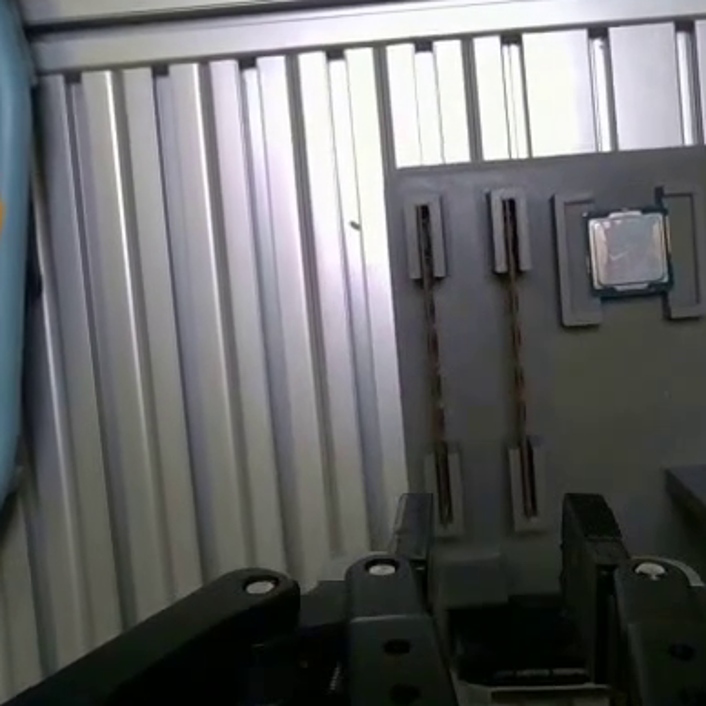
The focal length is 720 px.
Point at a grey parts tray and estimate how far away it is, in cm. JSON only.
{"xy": [639, 388], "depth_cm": 32.2}
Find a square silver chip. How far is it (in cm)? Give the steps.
Position in the image: (626, 239)
Endpoints: (625, 212), (632, 292)
Size in pixels = √((632 − 625)² + (292 − 212)²) = 80 px
Actual size ≈ 3.4 cm
Depth = focal length × actual size / size in pixels = 720 × 3.4 / 80 = 30.6 cm
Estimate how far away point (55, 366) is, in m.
0.327
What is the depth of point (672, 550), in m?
0.325
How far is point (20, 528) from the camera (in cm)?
33.0
